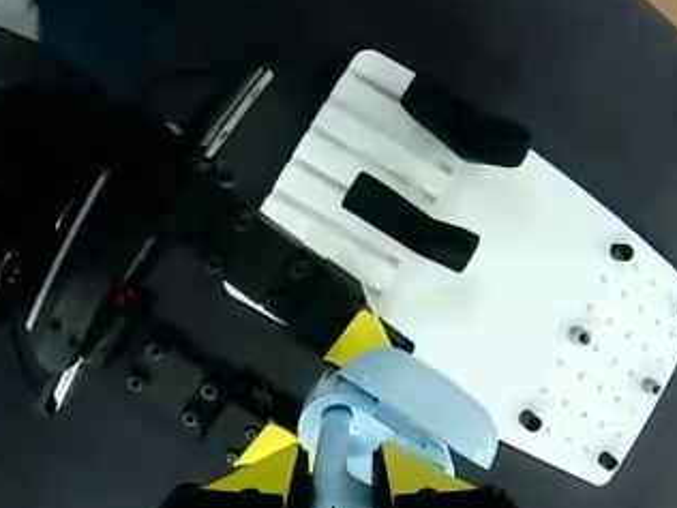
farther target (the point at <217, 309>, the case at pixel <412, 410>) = The point at <217, 309>.
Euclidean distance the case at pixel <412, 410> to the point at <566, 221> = 7.7 inches.
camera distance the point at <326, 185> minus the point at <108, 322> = 4.8 inches.
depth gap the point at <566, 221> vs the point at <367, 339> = 5.0 inches.
